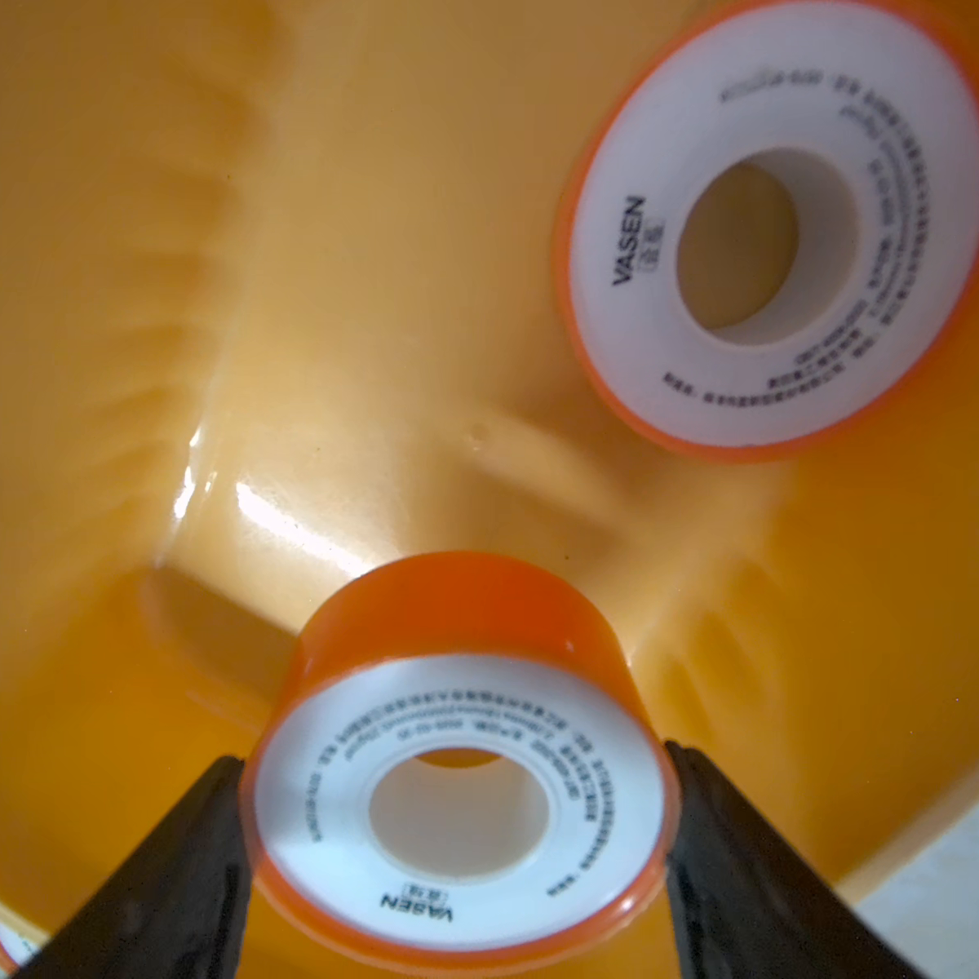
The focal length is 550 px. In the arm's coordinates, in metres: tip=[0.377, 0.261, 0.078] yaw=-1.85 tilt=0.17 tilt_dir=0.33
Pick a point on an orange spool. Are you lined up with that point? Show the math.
Orange spool: at (604, 815)
Going straight down, the gripper lands at: (483, 593)
Error right in the image ≈ 0.025 m
Error up in the image ≈ -0.004 m
Image right, in the arm's axes = (cos(yaw), sin(yaw)) = (cos(-1.85), sin(-1.85)) = (-0.276, -0.961)
Image up, in the arm's axes = (-sin(yaw), cos(yaw)) = (0.961, -0.276)
Move = error right · image right + error up · image up = 0.025 · (-0.276, -0.961) + (-0.004) · (0.961, -0.276) = (-0.011, -0.023) m
New position = tip + move = (0.377, 0.261) + (-0.011, -0.023) = (0.366, 0.238) m
Distance to move = √((-0.011)² + (-0.023)²) = 0.025 m
Lined up (within 0.02 m)? 0.025 ≥ 0.02, so no
